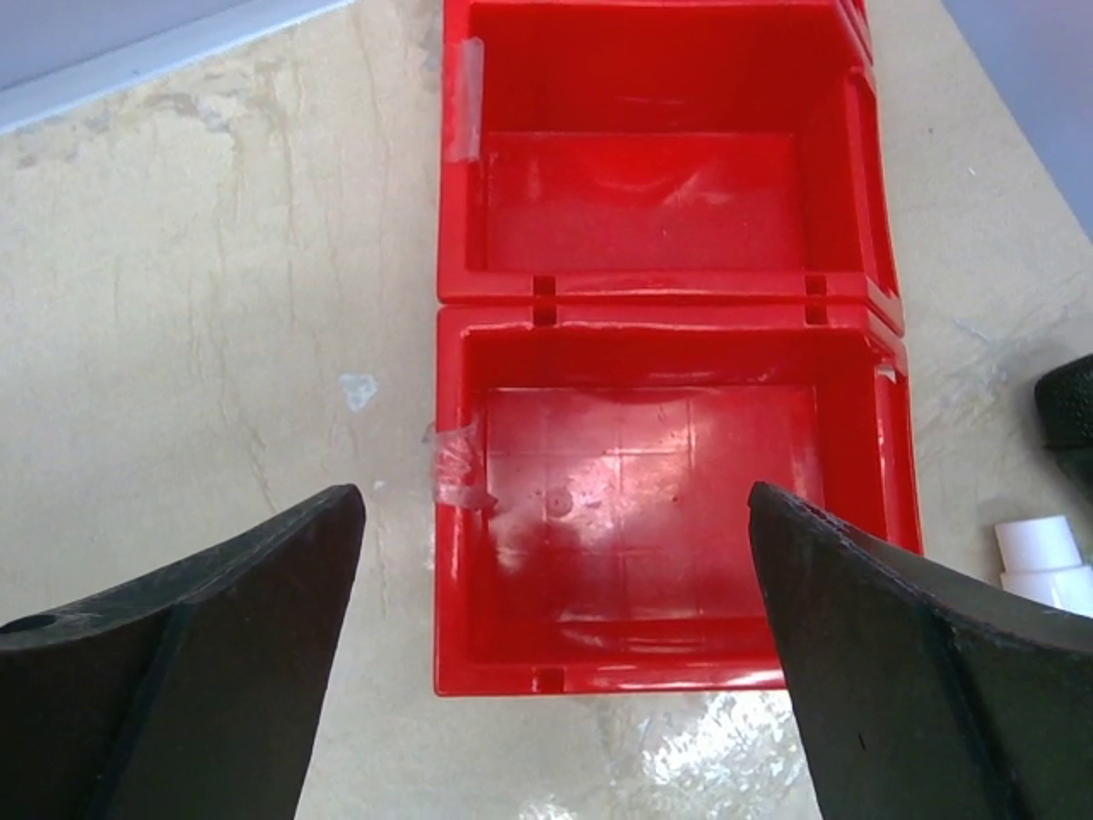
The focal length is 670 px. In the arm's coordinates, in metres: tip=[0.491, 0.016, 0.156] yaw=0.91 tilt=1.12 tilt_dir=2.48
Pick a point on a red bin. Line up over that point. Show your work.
Red bin: pixel (666, 342)
Going straight down, the gripper lands at: (556, 541)
Gap right in the picture ≈ 0.038 m
Gap up in the picture ≈ 0.062 m
Picture right, in the arm's axes = (cos(yaw), sin(yaw)) = (cos(0.91), sin(0.91)) = (0.614, 0.790)
Picture up, in the arm's axes = (-sin(yaw), cos(yaw)) = (-0.790, 0.614)
Move = gap right · picture right + gap up · picture up = 0.038 · (0.614, 0.790) + 0.062 · (-0.790, 0.614) = (-0.026, 0.068) m
New position = tip + move = (0.491, 0.016) + (-0.026, 0.068) = (0.465, 0.084) m
Distance to move = √((-0.026)² + 0.068²) = 0.073 m
Lined up to begin with (within 0.02 m)? 0.073 ≥ 0.02, so no
